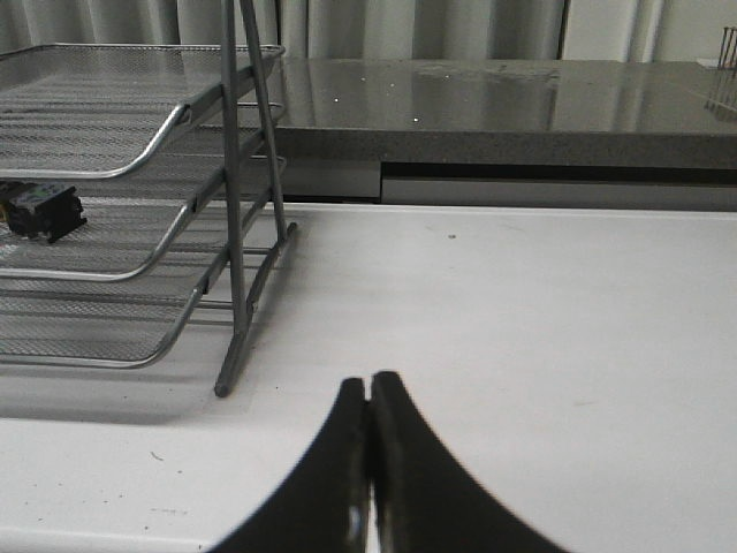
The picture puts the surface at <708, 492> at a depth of 0.32 m.
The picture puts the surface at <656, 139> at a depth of 0.63 m.
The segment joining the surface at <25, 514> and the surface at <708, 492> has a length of 0.37 m.
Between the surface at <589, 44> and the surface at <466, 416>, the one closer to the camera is the surface at <466, 416>.
